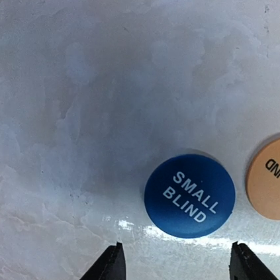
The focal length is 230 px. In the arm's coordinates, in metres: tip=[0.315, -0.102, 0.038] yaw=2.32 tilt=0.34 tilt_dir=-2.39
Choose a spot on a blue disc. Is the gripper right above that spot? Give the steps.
Blue disc: at (190, 195)
Spot straight below the gripper: (176, 226)
Gap right in the picture ≈ 0.008 m
Gap up in the picture ≈ 0.019 m
Picture right, in the arm's axes = (cos(yaw), sin(yaw)) = (cos(2.32), sin(2.32)) = (-0.681, 0.732)
Picture up, in the arm's axes = (-sin(yaw), cos(yaw)) = (-0.732, -0.681)
Move = gap right × picture right + gap up × picture up = 0.008 × (-0.681, 0.732) + 0.019 × (-0.732, -0.681) = (-0.019, -0.007) m
New position = tip + move = (0.315, -0.102) + (-0.019, -0.007) = (0.296, -0.109) m
Distance to move = √((-0.019)² + (-0.007)²) = 0.02025 m
Lined up (within 0.02 m)? 0.02025 ≥ 0.02, so no
